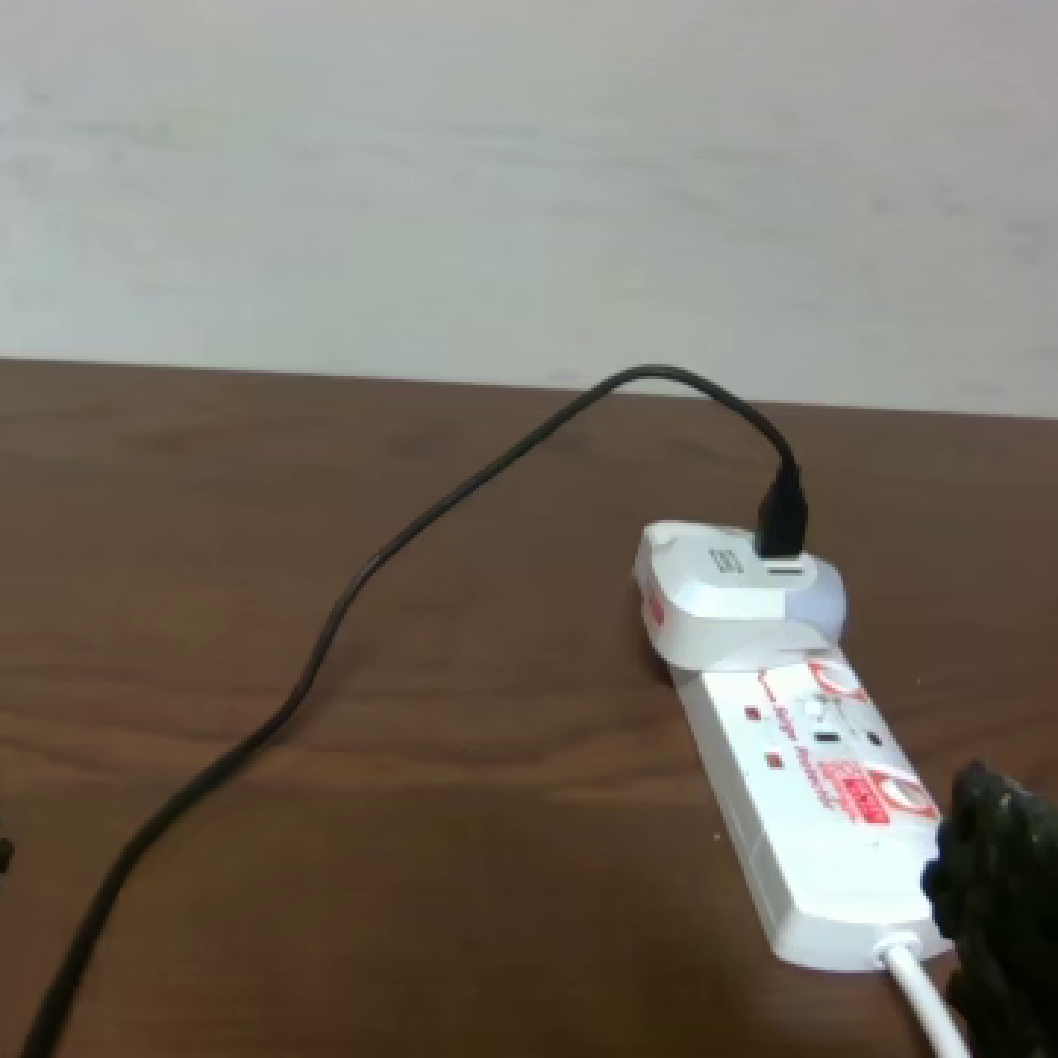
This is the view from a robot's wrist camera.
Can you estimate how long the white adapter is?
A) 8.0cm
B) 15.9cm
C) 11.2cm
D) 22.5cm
B
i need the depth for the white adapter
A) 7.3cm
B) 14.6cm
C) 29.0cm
C
